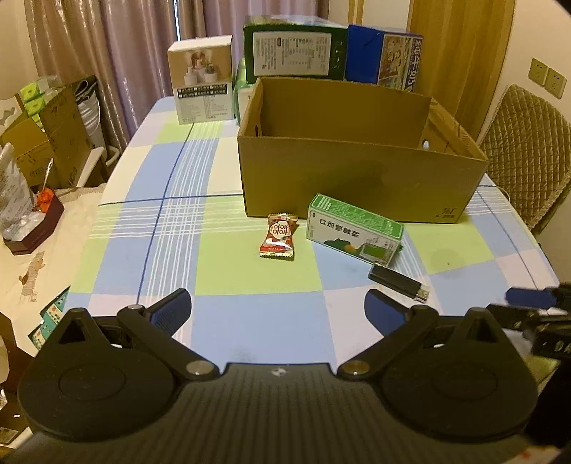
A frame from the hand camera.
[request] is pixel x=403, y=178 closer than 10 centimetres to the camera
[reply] no
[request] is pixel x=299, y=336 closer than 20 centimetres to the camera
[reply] no
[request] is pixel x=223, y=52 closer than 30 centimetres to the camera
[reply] no
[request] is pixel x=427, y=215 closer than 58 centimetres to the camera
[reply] yes
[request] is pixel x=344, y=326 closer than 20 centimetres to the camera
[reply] no
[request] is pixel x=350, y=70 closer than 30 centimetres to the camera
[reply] no
